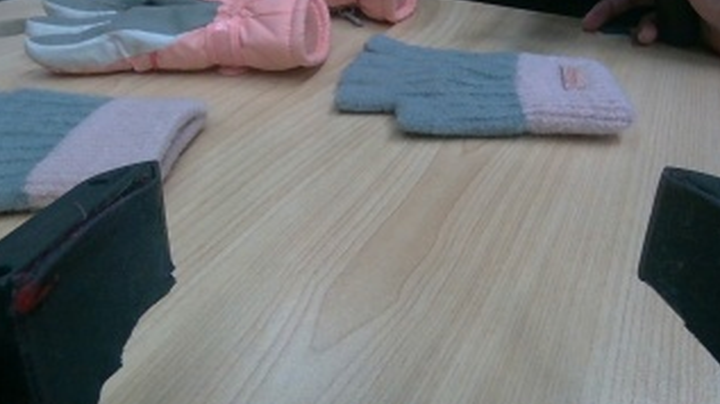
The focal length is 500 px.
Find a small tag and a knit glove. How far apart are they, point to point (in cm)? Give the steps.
Small tag: at (573, 78), depth ≈ 28.0 cm
Knit glove: at (457, 91), depth ≈ 27.6 cm
Difference in the image plane ≈ 6.7 cm
Depth difference = 28.0 - 27.6 = 0.4 cm
Distance = √(difference in the image plane² + depth difference²) = √(6.7² + 0.4²) = 6.7 cm
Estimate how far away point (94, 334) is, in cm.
6.9
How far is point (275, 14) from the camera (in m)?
0.29
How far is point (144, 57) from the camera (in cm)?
30.7
